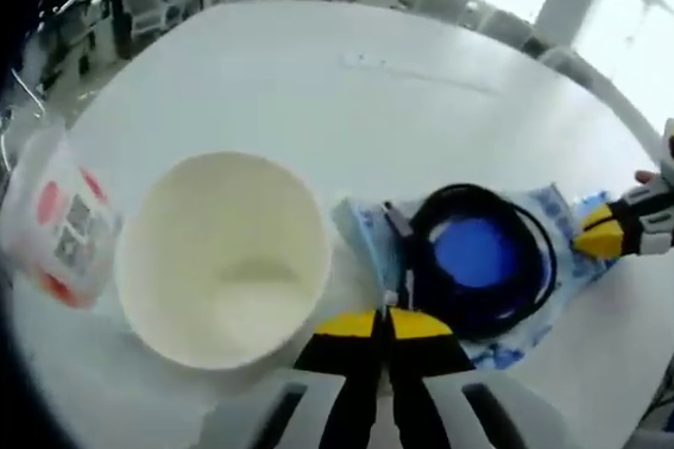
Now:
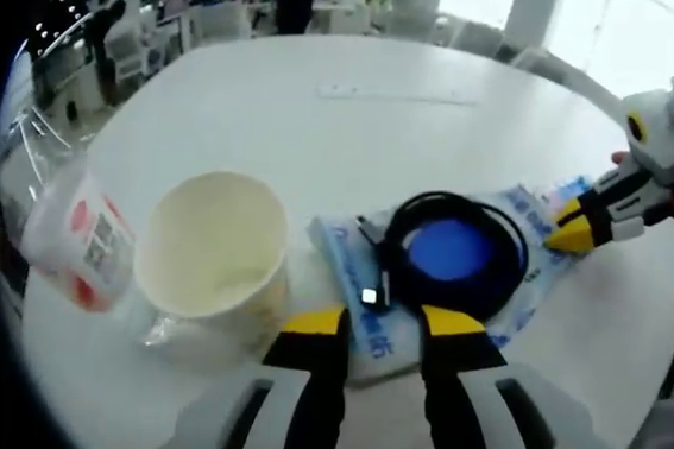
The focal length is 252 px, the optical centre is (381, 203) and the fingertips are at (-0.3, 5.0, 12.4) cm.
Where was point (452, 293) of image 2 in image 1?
[476, 304]
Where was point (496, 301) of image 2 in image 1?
[519, 315]
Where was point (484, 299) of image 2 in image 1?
[507, 313]
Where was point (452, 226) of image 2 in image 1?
[479, 225]
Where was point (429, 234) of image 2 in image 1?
[456, 231]
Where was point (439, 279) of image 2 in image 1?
[465, 285]
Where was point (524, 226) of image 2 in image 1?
[553, 232]
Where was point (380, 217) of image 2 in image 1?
[408, 206]
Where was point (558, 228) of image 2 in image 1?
[584, 233]
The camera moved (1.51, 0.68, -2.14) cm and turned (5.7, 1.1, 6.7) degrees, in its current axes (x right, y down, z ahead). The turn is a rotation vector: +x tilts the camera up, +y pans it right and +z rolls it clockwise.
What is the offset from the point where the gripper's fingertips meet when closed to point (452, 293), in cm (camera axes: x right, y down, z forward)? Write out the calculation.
In image 1: (476, 304)
Lens distortion: too large to triangulate
Depth by eye ~ 14.5 cm
Right of the camera ~ 4.4 cm
Down from the camera ~ 5.6 cm
Offset = (right, down, depth) - fingertips = (4.4, 5.6, 14.5) - (-0.3, 5.0, 12.4) = (4.7, 0.6, 2.1) cm
Between the fingers? no
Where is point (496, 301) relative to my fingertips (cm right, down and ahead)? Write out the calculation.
In image 1: (519, 315)
Lens distortion: too large to triangulate
Depth by eye ~ 14.8 cm
Right of the camera ~ 7.8 cm
Down from the camera ~ 6.6 cm
Offset = (right, down, depth) - fingertips = (7.8, 6.6, 14.8) - (-0.3, 5.0, 12.4) = (8.1, 1.6, 2.4) cm
Between the fingers? no
